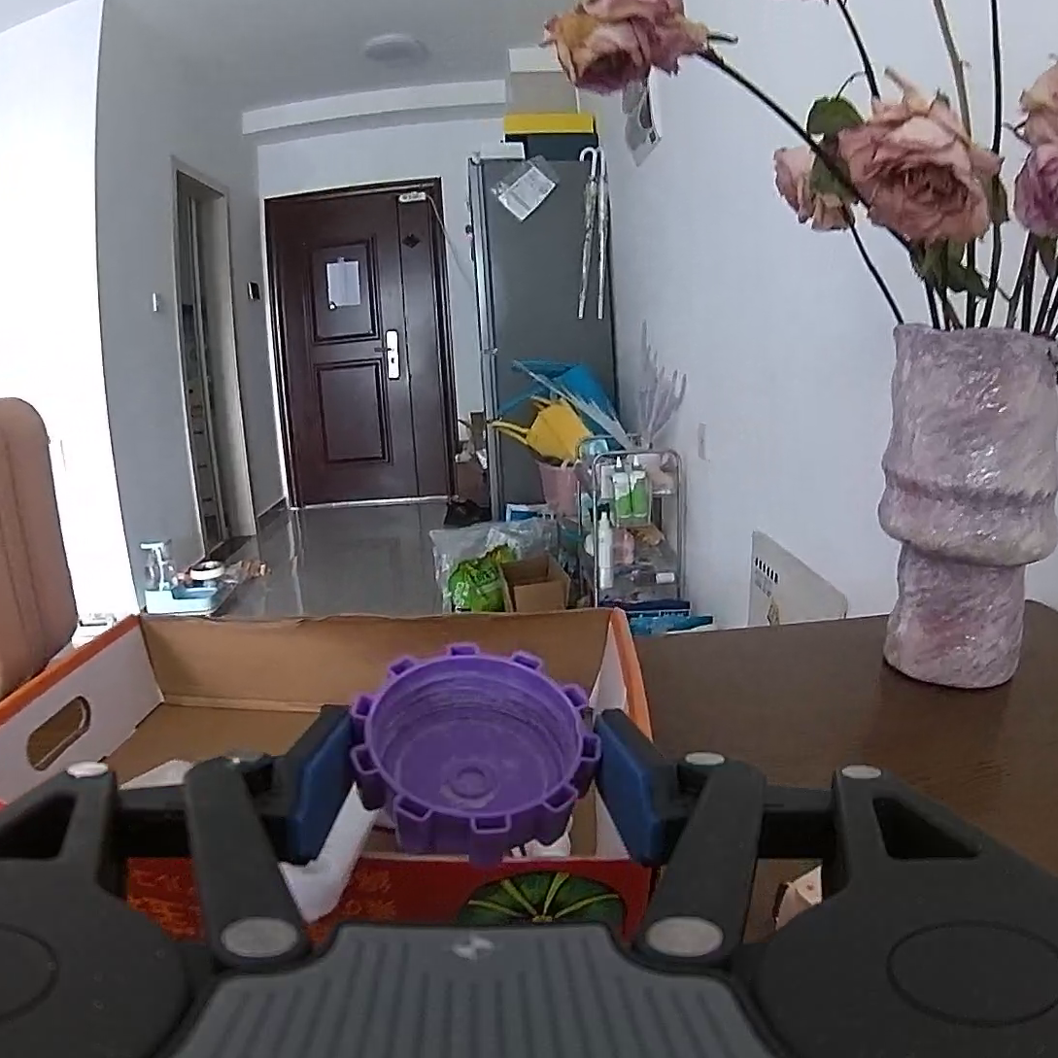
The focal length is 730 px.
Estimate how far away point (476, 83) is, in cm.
373.6
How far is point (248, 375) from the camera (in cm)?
402.1
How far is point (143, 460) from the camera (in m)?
2.80
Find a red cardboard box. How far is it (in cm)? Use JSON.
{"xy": [162, 688], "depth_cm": 47.1}
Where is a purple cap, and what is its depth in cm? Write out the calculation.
Position in the image: (475, 750)
Endpoints: (353, 734), (594, 774)
Apparent size = sqrt((594 - 353)**2 + (774 - 734)**2) = 244 px
Real size ~ 4.5 cm
Distance from the camera = focal length * real size / apparent size = 730 * 4.5 / 244 = 13.5 cm
